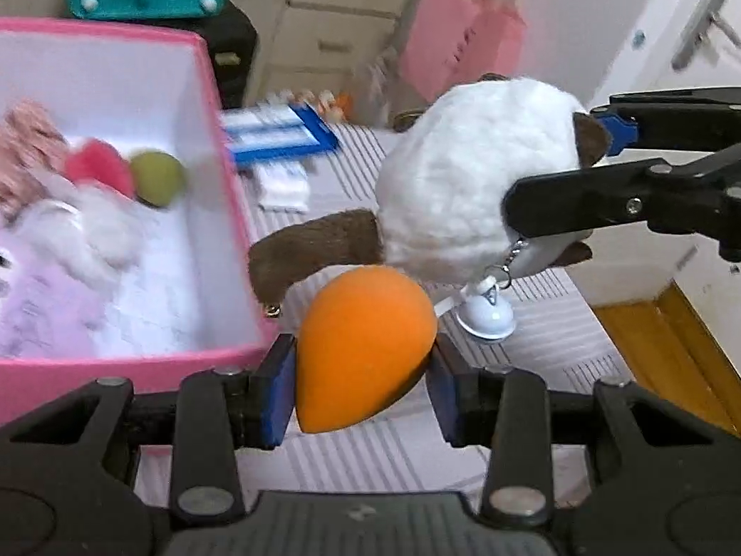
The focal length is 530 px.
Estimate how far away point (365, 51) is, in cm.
140.0
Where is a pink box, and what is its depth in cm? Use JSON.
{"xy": [124, 86], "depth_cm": 38.1}
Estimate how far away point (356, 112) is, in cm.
141.9
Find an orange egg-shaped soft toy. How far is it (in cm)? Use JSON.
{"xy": [365, 341], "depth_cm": 13.2}
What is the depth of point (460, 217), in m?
0.16
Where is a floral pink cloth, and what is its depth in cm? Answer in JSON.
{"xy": [1, 150], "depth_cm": 30.5}
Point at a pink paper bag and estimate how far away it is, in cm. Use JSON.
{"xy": [460, 38], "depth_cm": 108.2}
